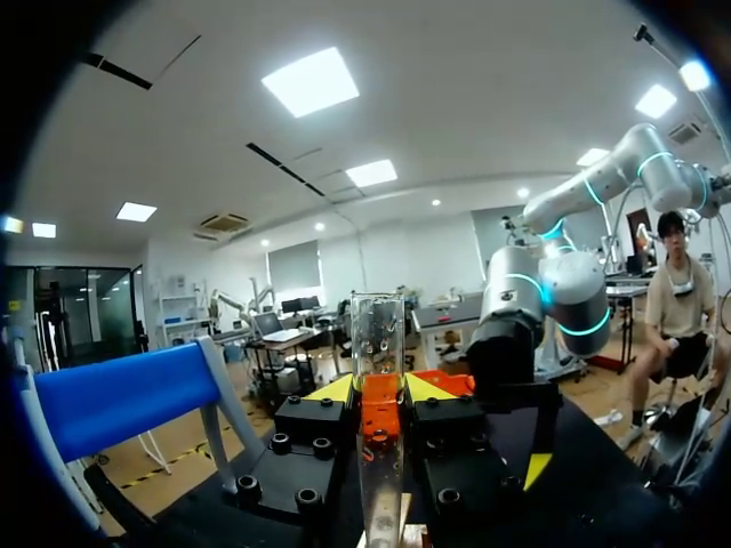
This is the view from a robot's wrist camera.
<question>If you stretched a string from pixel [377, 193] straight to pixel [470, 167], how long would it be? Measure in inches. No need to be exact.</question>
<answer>60 inches</answer>
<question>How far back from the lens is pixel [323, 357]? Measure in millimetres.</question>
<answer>3991 millimetres</answer>
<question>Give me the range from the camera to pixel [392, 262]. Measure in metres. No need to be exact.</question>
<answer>5.26 metres</answer>
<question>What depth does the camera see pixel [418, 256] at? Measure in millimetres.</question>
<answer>5134 millimetres</answer>
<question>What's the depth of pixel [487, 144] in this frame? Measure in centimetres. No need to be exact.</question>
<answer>243 centimetres</answer>
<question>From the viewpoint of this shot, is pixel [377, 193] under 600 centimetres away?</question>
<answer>Yes</answer>
